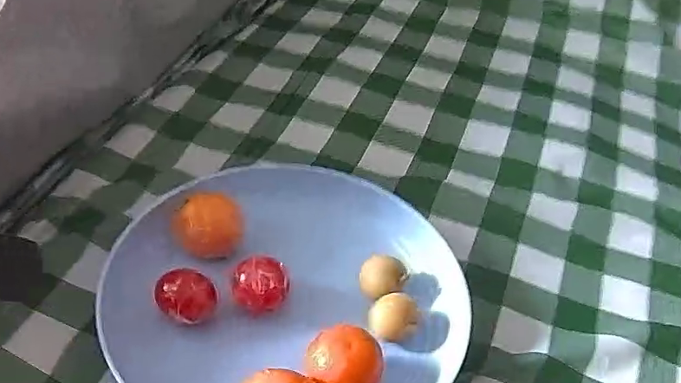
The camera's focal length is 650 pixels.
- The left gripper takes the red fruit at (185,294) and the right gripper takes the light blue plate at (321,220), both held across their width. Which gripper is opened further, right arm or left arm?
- Right arm.
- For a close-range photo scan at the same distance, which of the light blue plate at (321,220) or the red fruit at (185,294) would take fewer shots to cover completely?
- The red fruit.
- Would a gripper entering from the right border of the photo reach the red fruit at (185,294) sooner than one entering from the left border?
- No.
